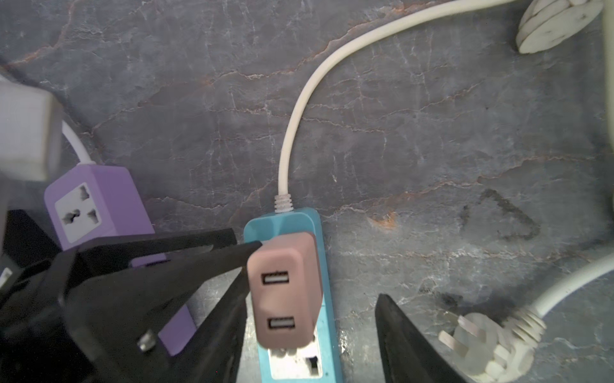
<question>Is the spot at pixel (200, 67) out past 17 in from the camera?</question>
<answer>No.</answer>
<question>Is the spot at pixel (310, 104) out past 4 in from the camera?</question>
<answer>Yes.</answer>
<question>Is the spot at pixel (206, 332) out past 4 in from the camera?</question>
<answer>No.</answer>
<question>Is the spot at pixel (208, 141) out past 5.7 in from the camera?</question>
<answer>Yes.</answer>
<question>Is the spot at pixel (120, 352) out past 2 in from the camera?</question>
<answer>Yes.</answer>
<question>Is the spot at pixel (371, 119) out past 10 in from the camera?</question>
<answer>No.</answer>
